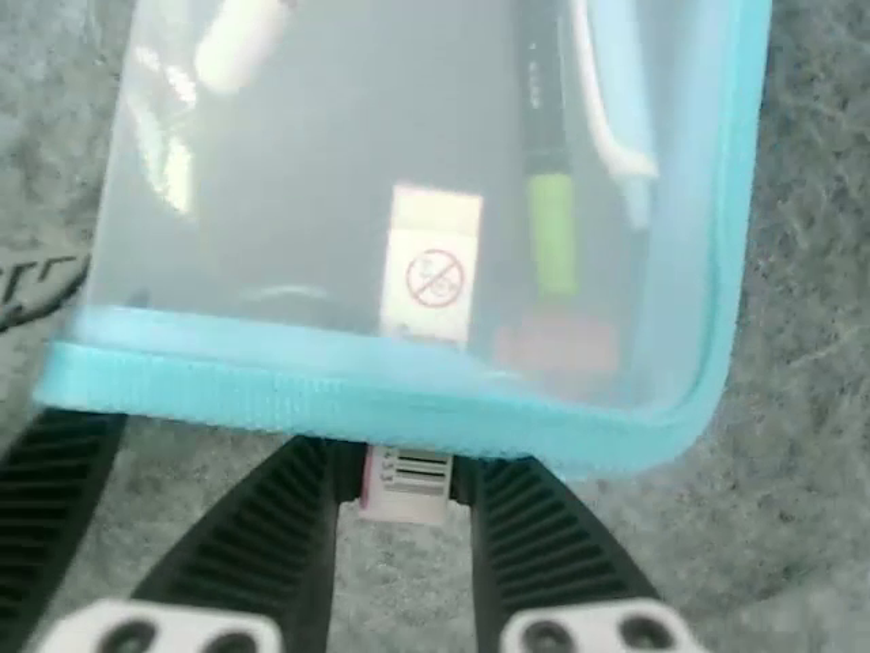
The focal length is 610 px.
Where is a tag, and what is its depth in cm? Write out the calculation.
Position in the image: (407, 479)
Opposite edges: (362, 482), (448, 491)
Size in pixels = √((448 - 362)² + (491 - 482)²) = 86 px
True size ≈ 1.7 cm
Depth = focal length · true size / size in pixels = 610 · 1.7 / 86 = 12.1 cm
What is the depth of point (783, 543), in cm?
23.3
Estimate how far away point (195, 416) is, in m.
0.112
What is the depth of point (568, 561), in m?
0.089
